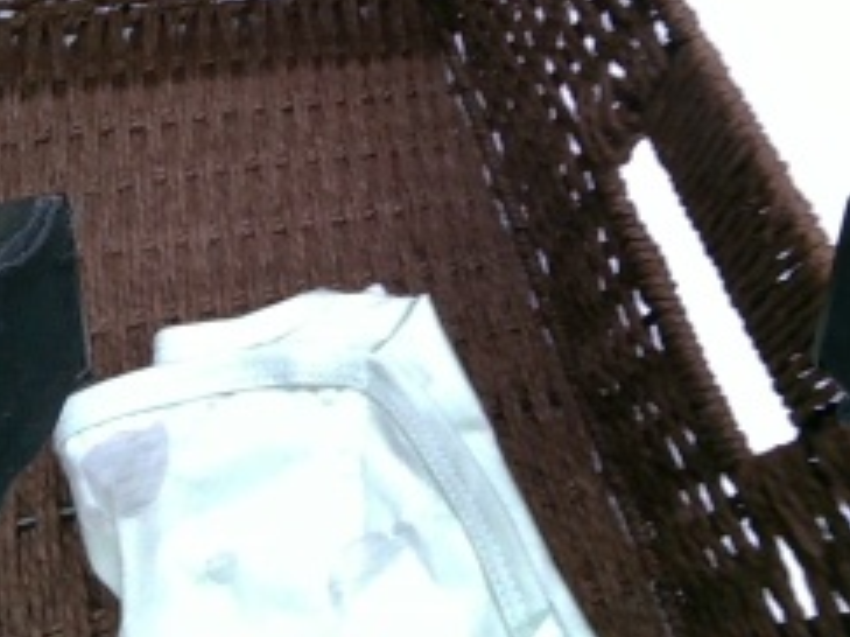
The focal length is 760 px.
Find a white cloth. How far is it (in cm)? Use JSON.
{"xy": [302, 509], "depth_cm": 19.4}
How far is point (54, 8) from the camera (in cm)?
28.7
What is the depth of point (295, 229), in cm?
26.0
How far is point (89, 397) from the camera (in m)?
0.201
